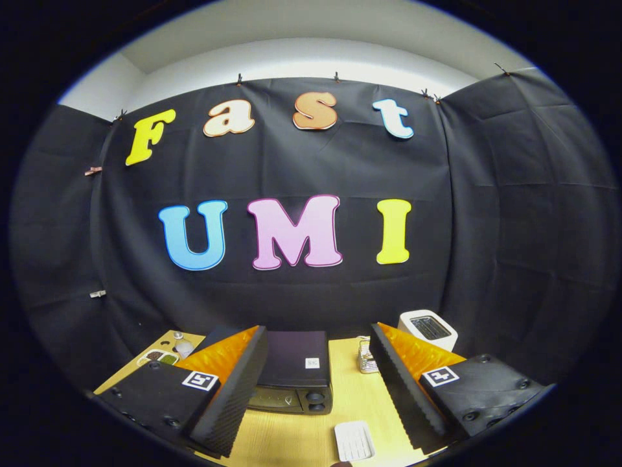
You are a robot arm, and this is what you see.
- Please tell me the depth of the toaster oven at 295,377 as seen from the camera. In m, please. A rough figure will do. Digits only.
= 0.29
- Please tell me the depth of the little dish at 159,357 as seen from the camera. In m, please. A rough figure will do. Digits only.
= 0.47
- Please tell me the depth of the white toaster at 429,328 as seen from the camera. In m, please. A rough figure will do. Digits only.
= 0.44
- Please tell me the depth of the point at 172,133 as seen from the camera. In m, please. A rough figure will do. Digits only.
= 0.75
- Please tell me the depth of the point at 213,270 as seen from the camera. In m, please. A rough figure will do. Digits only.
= 0.79
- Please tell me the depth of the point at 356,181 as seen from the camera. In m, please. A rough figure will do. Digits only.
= 0.82
